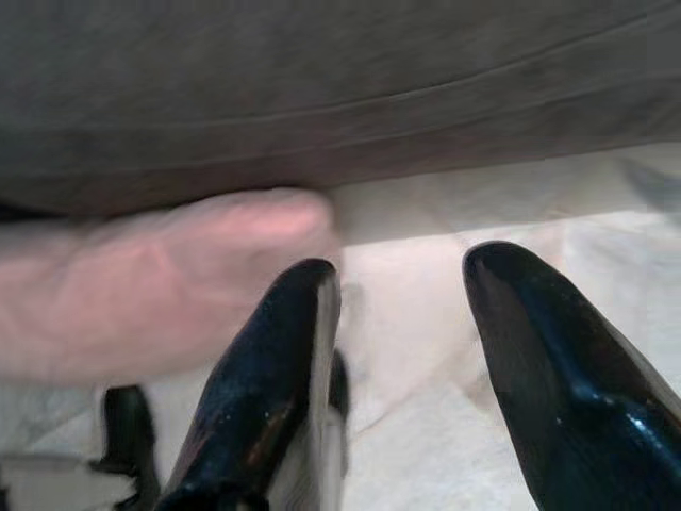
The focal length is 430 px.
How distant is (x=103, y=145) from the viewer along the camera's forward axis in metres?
0.290

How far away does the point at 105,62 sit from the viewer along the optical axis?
0.238 metres

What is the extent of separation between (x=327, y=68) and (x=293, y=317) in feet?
0.763

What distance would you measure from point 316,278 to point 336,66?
220 mm

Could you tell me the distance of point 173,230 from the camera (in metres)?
0.339

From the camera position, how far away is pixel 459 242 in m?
0.649

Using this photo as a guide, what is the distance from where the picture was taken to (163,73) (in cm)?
24.8

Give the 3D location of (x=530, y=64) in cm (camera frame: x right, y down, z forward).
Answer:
(13.2, -12.6, 29.7)

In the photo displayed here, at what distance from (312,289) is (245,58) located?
216mm

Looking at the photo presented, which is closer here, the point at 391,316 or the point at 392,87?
the point at 392,87

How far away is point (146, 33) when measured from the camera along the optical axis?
231 millimetres

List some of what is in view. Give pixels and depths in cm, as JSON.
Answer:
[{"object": "pillow", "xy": [160, 276], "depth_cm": 34.9}]

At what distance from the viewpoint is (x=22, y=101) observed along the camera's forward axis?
0.249m

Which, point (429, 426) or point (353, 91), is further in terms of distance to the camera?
point (429, 426)

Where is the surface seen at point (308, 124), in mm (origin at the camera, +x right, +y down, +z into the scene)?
(-23, -88, 311)

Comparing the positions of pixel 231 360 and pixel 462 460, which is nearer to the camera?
pixel 231 360

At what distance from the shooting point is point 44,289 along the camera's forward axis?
1.111 feet

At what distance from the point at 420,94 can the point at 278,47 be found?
0.110 metres
